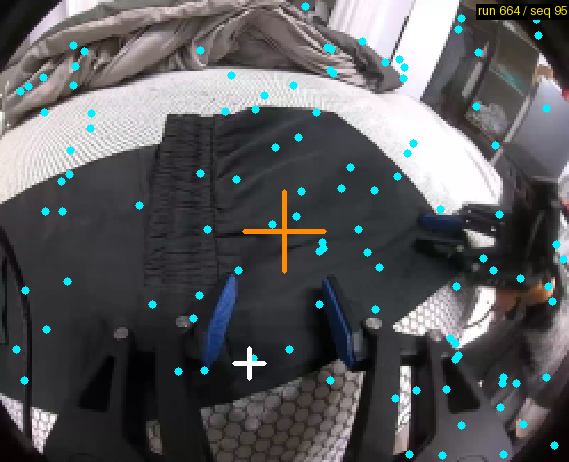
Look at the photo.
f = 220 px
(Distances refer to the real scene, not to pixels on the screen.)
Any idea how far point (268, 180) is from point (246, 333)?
0.118 m
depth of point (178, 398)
0.042 m
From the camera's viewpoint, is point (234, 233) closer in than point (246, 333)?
no
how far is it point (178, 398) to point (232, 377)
0.063 m
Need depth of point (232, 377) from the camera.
0.096 m
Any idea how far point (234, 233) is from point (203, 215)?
0.025 m
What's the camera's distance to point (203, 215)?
0.145 m
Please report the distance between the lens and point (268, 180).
0.176 m
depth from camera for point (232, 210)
0.153 m
